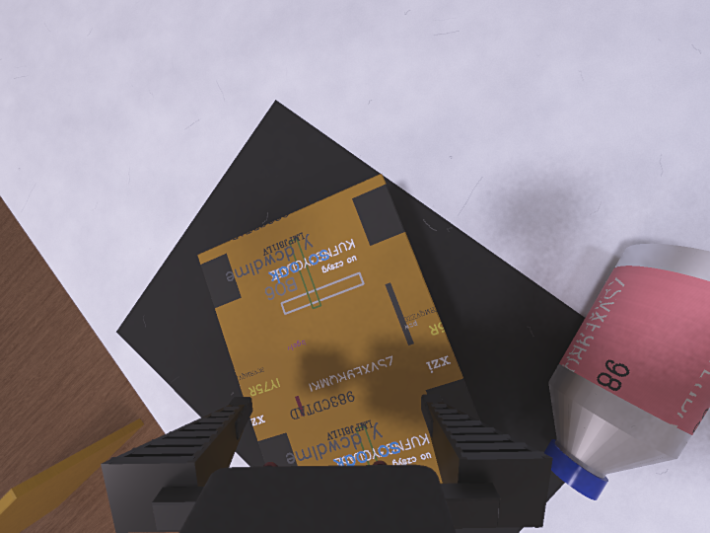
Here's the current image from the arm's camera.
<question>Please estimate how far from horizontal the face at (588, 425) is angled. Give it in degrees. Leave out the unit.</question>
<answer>53</answer>
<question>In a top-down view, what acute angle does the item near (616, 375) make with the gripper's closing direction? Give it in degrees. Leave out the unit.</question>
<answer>61</answer>
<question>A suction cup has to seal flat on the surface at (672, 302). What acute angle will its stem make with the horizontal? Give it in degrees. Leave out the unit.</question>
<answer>52</answer>
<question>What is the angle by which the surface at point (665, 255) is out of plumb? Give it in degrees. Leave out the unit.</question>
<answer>31</answer>
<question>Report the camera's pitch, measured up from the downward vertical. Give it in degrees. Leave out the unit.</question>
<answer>10</answer>
